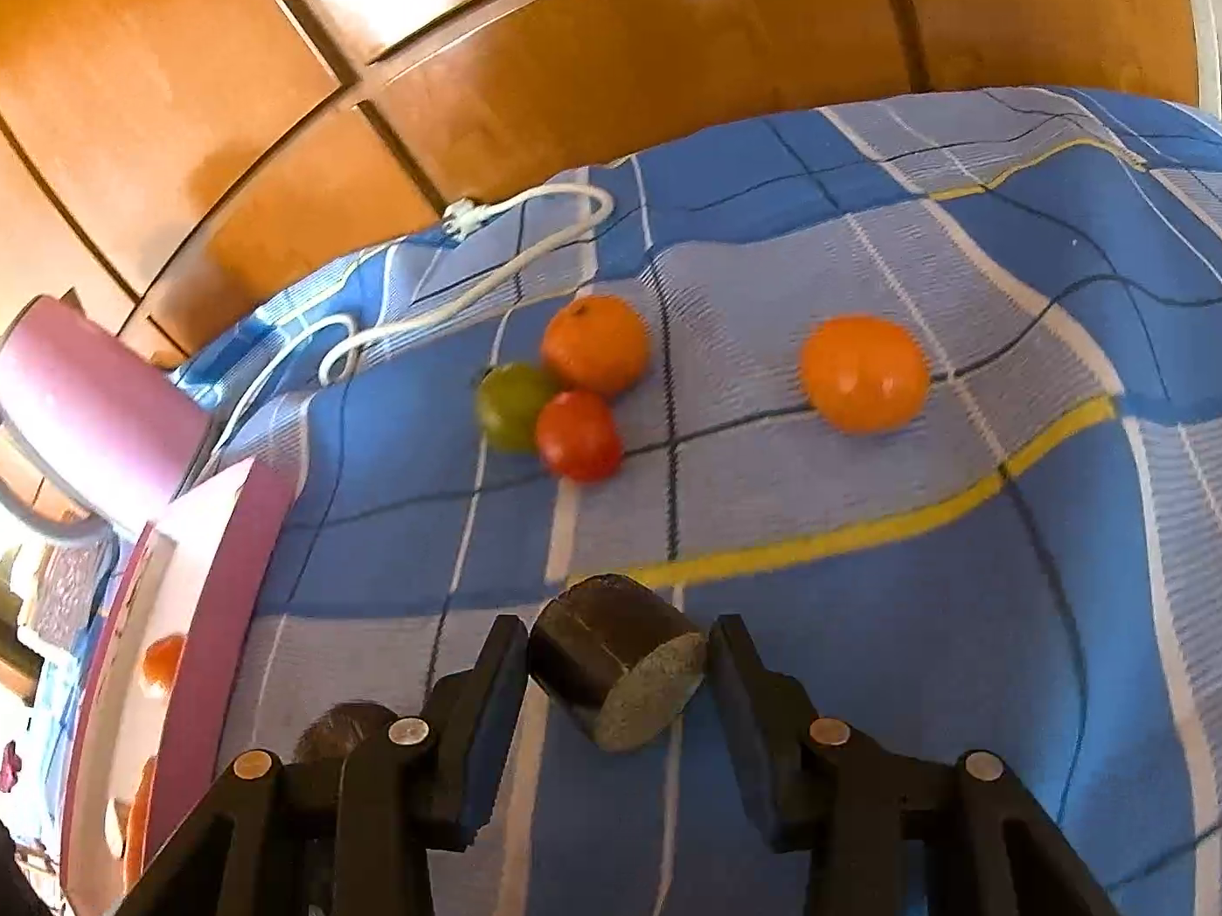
**Find which of the red tomato at pixel 579,435 and the orange lies farther from the camera.**
red tomato

**Which of the green tomato at pixel 511,405 and the wooden wardrobe is at the greater distance from the camera?**
wooden wardrobe

**Let's figure out how wide the mandarin is. Give it in centimeters. Leave out the unit.**
3.8

**To pick up the red tomato at pixel 579,435, how wide is it across? Give it in centimeters. Leave out the unit.**
2.6

